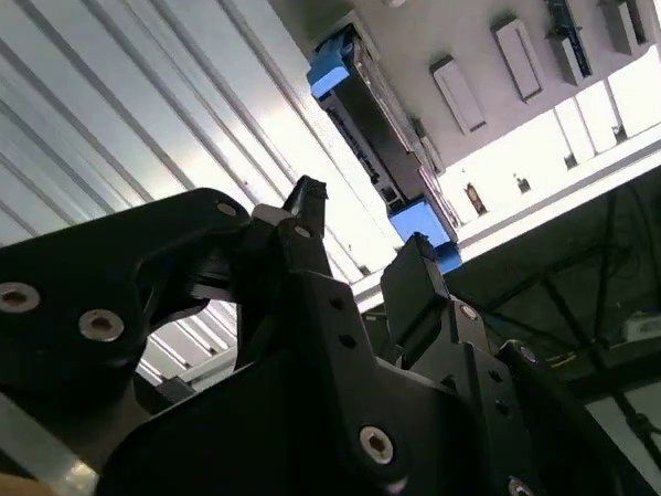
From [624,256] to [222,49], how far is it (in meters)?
1.410

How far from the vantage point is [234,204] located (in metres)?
0.109

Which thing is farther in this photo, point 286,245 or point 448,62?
point 448,62

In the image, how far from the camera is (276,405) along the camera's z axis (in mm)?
71

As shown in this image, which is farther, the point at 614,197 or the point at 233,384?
the point at 614,197

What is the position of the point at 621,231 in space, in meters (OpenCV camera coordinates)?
(0.865, -0.049, 1.283)

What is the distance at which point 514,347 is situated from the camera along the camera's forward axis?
4.48 inches

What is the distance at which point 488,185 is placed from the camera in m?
0.370

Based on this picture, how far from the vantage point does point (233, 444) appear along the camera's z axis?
2.44 inches

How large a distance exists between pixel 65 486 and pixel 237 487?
0.021m

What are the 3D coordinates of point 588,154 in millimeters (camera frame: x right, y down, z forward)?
(210, -76, 352)

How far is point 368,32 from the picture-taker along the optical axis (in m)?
0.304

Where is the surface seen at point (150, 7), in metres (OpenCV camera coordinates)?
(-0.128, -0.171, 0.310)

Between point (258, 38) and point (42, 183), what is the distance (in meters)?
0.235

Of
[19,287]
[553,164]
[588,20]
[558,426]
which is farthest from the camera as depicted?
[553,164]

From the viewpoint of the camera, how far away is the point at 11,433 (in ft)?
0.179

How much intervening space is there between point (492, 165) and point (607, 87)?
9.7cm

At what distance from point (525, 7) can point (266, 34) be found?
0.179 metres

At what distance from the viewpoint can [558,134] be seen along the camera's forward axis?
1.135ft

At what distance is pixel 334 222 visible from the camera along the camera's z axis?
0.396 meters

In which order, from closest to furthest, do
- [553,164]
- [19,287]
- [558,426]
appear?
[19,287]
[558,426]
[553,164]

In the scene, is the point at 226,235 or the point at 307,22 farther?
the point at 307,22

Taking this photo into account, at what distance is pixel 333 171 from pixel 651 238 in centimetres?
133.1
